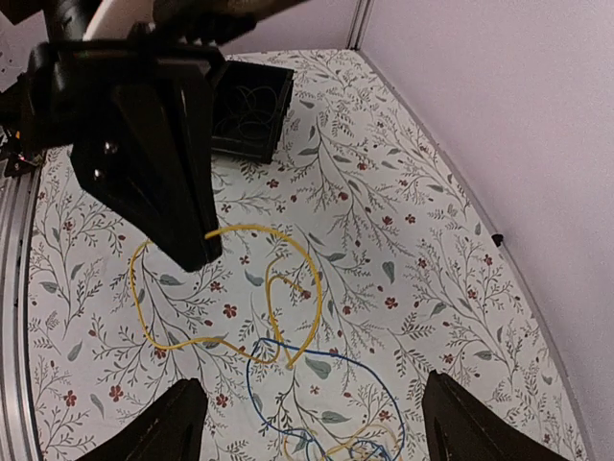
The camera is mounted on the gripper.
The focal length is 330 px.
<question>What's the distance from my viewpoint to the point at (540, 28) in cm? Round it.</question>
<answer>33cm</answer>
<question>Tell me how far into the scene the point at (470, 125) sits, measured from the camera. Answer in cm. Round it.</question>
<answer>52cm</answer>
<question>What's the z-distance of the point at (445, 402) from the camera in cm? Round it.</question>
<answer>8cm</answer>
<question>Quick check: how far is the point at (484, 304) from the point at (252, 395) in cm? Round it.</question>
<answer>34cm</answer>
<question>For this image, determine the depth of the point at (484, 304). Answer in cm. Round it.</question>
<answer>42cm</answer>
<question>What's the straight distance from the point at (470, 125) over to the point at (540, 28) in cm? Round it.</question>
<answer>22cm</answer>
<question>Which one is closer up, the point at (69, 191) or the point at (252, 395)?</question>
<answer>The point at (252, 395)</answer>
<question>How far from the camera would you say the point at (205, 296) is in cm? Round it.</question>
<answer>37cm</answer>
